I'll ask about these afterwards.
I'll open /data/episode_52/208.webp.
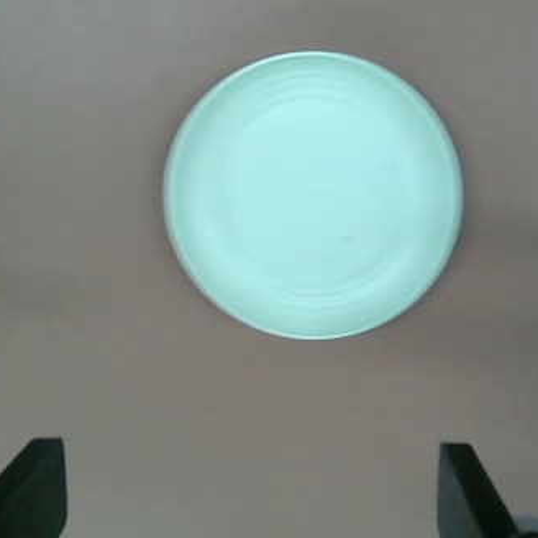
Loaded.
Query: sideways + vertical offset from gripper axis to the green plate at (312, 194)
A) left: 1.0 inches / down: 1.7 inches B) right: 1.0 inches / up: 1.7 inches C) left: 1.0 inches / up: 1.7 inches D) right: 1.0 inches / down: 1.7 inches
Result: B
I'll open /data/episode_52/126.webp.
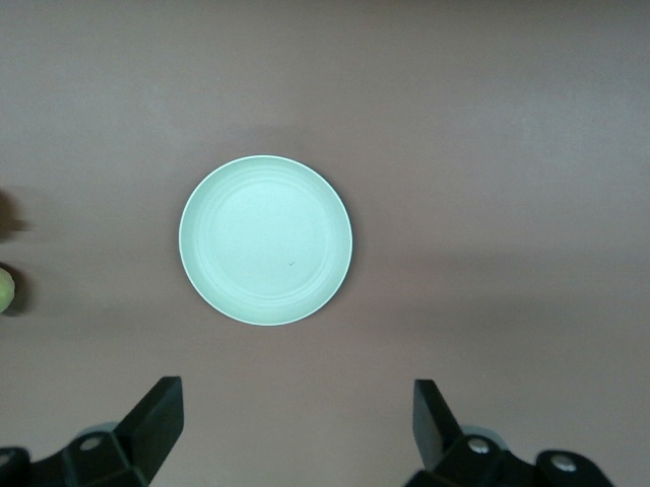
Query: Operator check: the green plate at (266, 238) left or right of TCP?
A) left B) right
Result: A
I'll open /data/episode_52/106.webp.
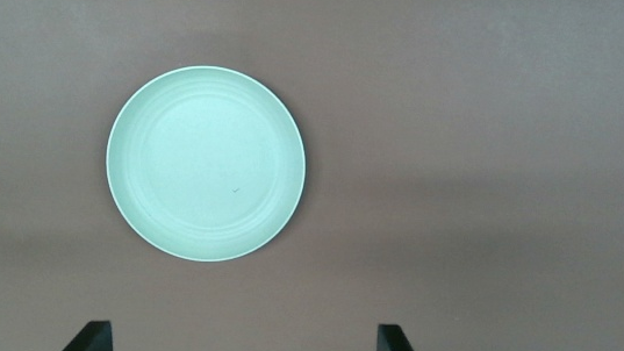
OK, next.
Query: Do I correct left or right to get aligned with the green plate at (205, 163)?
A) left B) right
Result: A
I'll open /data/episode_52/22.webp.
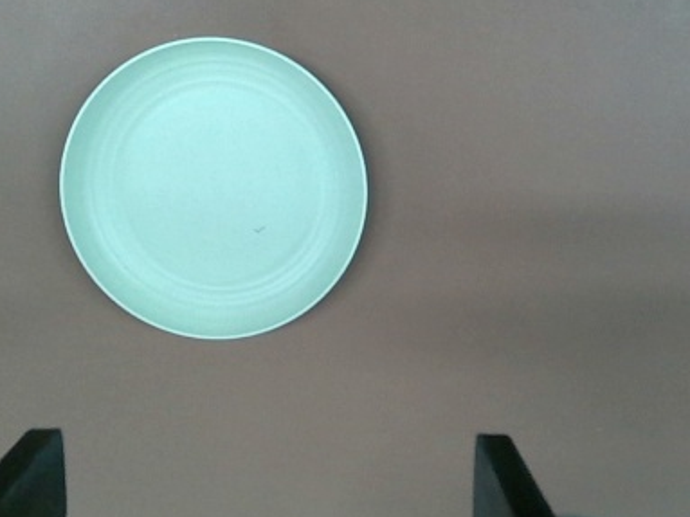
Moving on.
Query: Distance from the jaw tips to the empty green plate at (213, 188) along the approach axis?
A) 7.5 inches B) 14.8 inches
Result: B
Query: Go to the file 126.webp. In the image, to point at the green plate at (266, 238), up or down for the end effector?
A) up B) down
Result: A
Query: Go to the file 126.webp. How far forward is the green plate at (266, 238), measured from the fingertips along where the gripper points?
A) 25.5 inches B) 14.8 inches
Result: B
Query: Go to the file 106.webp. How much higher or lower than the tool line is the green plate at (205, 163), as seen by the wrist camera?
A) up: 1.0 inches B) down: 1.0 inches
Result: A
